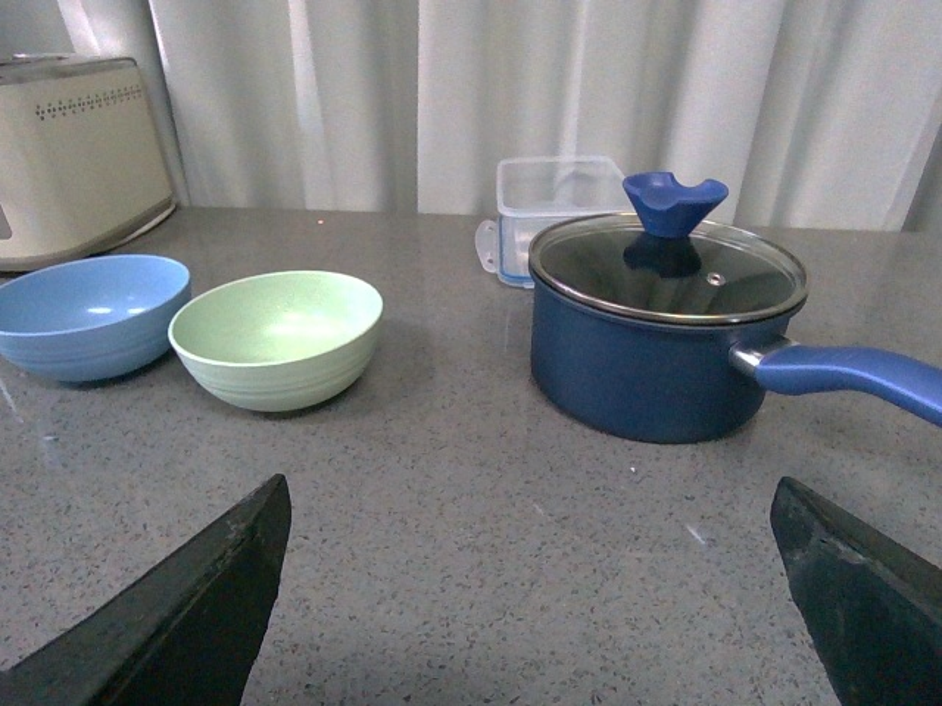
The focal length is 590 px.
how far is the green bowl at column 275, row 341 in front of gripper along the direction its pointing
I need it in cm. 31.2 cm.
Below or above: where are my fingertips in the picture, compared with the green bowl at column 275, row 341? Below.
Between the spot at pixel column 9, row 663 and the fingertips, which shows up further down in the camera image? The spot at pixel column 9, row 663.
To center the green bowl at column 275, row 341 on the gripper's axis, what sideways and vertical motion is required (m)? Left 0.156 m, down 0.139 m.
